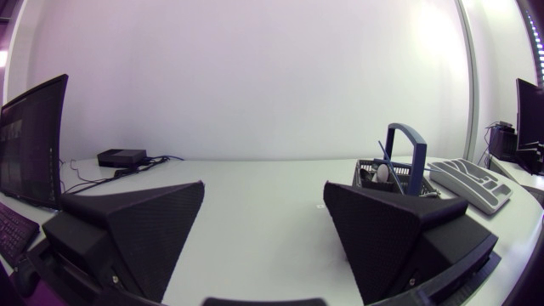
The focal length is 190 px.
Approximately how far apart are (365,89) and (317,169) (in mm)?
427

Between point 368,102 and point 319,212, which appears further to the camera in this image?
point 368,102

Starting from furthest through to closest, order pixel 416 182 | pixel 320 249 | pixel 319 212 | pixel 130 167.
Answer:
1. pixel 130 167
2. pixel 319 212
3. pixel 320 249
4. pixel 416 182

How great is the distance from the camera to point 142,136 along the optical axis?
792 millimetres

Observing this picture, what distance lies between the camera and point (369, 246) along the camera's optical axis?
5.7cm

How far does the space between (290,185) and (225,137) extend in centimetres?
36.6

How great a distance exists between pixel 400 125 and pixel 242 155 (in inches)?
25.20

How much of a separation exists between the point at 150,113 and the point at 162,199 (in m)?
0.869

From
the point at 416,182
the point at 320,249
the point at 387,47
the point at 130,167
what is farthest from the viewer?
the point at 387,47

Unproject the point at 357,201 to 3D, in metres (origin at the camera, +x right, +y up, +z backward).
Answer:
(0.039, -0.026, -0.071)

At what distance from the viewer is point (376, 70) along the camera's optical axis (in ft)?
2.432

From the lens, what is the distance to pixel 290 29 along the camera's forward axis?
710mm

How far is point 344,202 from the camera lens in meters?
0.082

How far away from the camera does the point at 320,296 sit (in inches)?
7.48

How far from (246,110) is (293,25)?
41.7 centimetres

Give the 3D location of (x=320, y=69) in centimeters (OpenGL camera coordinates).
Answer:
(23.8, 29.0, -74.4)

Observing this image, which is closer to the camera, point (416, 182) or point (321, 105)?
point (416, 182)

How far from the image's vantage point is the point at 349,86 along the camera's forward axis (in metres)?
0.758

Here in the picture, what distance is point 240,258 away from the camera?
0.901 feet

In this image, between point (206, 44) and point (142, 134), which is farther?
point (142, 134)

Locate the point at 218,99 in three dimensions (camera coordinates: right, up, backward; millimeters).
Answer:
(-186, 163, -767)

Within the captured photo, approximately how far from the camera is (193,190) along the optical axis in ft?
0.292

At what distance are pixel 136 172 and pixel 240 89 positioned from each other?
1.761 feet
